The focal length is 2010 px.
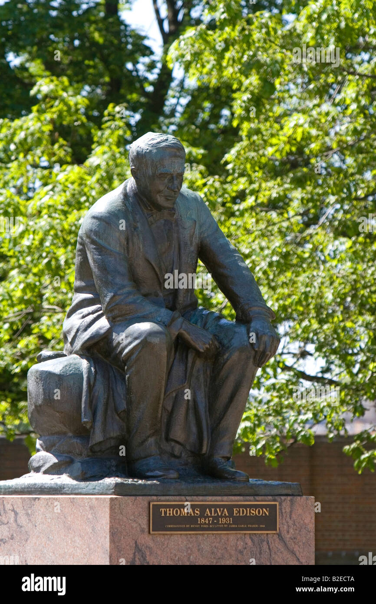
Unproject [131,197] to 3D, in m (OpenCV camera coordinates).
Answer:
(-0.37, -0.69, 13.30)

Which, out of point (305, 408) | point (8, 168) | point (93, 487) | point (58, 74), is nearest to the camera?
point (93, 487)

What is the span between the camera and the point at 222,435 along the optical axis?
12.6 meters

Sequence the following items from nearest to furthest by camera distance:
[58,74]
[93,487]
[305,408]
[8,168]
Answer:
[93,487] → [305,408] → [8,168] → [58,74]

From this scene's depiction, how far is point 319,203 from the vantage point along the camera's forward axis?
76.9ft

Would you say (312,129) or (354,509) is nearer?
(312,129)

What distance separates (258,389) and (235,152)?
136 inches

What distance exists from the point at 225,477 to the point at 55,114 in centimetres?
1616

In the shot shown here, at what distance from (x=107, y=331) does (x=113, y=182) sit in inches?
487

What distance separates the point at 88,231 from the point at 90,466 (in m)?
1.66

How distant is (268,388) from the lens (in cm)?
2231

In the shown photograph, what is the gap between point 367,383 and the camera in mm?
21594

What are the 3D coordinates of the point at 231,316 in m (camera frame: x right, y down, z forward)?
(0.47, 0.15, 21.64)

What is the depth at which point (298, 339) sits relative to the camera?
22203mm

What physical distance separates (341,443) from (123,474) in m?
23.6

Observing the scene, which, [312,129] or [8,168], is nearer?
[312,129]

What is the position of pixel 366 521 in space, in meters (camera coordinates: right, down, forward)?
(3.10, 3.82, 35.06)

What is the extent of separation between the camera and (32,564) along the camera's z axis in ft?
38.9

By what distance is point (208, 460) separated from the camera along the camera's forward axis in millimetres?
12578

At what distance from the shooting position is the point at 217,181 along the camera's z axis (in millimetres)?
24187

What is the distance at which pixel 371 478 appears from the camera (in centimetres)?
3512

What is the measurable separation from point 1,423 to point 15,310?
1.89 m

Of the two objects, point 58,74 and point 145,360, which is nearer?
point 145,360
